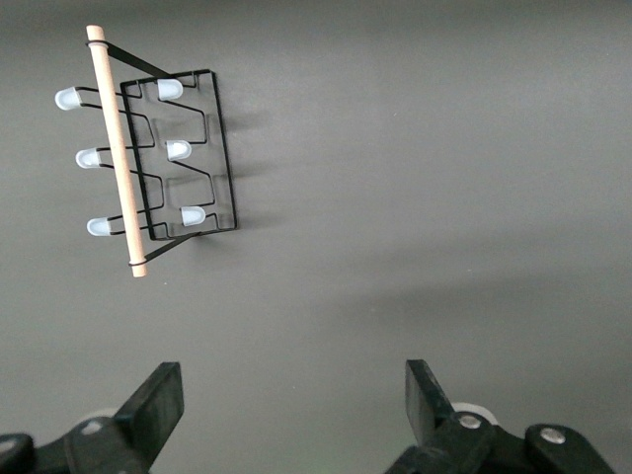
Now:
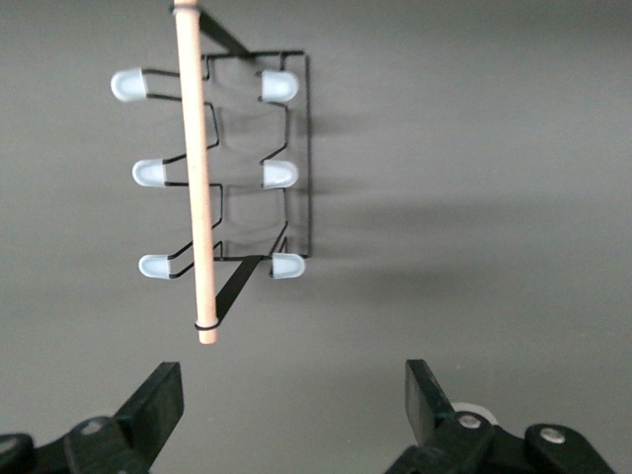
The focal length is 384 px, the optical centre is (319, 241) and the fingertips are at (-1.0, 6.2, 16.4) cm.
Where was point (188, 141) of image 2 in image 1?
[108, 130]
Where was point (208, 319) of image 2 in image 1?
[138, 258]
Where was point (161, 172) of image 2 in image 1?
[96, 157]
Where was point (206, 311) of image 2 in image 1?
[136, 252]
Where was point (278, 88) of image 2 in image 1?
[168, 90]
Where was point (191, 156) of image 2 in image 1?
[111, 140]
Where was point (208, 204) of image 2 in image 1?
[128, 174]
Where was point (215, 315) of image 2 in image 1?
[143, 256]
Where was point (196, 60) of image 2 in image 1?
[107, 76]
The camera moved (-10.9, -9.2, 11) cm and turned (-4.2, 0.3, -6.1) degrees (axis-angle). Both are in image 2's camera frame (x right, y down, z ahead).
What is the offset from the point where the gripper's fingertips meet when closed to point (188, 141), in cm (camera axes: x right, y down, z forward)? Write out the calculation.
In image 1: (108, 130)
Lens distortion: small
Without the rotation = (108, 130) rotated by (4.2, -0.3, 6.1) degrees = (115, 76)
Disparity in x = 115 - 188 = -73 px
Pixels from centre = 115 - 319 = -204 px
Depth = (focal length * move right - pixels from centre * move ahead) / disparity = (384 * (-10.9) - (-204) * 11) / (-73) = (-4185.6 - (-2244)) / (-73) = -1941.6 / (-73) = 26.6 cm
Right of the camera = (x - centre x) * depth / focal length = (188 - 319) * 26.6 / 384 = -9.1 cm
Down from the camera = (y - centre y) * depth / focal length = (141 - 241) * 26.6 / 384 = -6.9 cm
From the fingertips = (right, down, depth) - fingertips = (-9.1, -6.9, 26.6) - (-1.0, 6.2, 16.4) = (-8.1, -13.1, 10.2) cm
Between the fingers? no
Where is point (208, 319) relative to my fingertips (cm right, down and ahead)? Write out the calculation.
In image 1: (138, 258)
Lens distortion: small
Without the rotation = (138, 258) rotated by (4.2, -0.3, 6.1) degrees = (136, 210)
Disparity in y = 210 - 319 = -109 px
Pixels from centre = 210 - 241 = -31 px
Depth = (focal length * move down - pixels from centre * move ahead) / disparity = (384 * (-9.2) - (-31) * 11) / (-109) = (-3532.8 - (-341)) / (-109) = -3191.8 / (-109) = 29.3 cm
Right of the camera = (x - centre x) * depth / focal length = (208 - 319) * 29.3 / 384 = -8.5 cm
Down from the camera = (y - centre y) * depth / focal length = (319 - 241) * 29.3 / 384 = 6.0 cm
From the fingertips = (right, down, depth) - fingertips = (-8.5, 6.0, 29.3) - (-1.0, 6.2, 16.4) = (-7.5, -0.2, 12.9) cm
Between the fingers? no
